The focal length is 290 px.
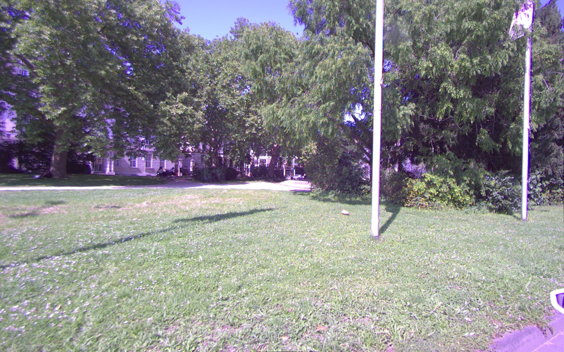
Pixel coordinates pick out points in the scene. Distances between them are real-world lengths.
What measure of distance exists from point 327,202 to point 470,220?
498cm

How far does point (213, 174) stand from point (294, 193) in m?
16.7

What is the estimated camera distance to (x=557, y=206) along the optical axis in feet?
47.9

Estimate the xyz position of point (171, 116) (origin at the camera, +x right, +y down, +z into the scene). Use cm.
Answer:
(-879, -467, 2269)

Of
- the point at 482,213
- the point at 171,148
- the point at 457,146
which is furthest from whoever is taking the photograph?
the point at 171,148

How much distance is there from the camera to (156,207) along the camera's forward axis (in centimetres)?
793

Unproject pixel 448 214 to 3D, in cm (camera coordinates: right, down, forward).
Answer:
(562, 119, 990)

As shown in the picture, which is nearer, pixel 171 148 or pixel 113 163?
pixel 171 148

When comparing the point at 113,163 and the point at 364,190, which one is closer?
the point at 364,190

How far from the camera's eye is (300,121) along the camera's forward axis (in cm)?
1141

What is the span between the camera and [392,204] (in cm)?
1160

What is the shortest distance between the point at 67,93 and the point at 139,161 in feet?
149

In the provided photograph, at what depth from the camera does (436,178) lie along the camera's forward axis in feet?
36.1

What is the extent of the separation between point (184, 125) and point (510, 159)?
20948 mm

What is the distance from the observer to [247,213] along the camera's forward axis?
8.08 meters

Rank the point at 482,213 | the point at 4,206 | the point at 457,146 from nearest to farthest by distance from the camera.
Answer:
1. the point at 4,206
2. the point at 482,213
3. the point at 457,146

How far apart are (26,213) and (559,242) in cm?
1109

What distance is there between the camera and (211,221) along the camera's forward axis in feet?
20.6

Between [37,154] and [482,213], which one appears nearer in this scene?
[482,213]

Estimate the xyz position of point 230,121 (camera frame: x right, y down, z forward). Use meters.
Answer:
(-7.45, -7.55, 40.35)

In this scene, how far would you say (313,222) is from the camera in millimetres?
7172

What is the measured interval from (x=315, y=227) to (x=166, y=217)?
345cm

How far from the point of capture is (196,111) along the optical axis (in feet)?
79.3
